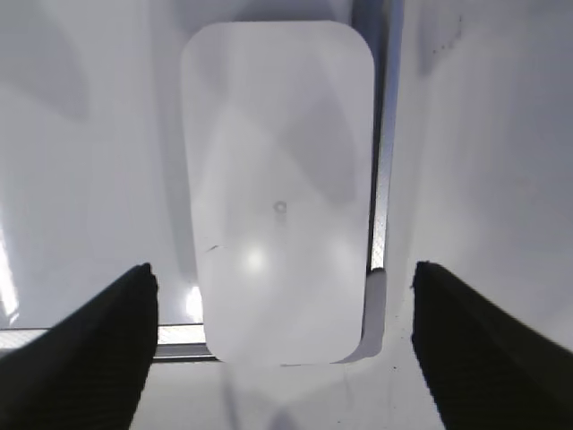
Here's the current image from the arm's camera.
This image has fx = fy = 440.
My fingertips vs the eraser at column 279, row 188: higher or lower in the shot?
lower
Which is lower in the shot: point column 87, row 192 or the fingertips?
the fingertips
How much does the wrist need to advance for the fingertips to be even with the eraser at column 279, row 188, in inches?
1.6
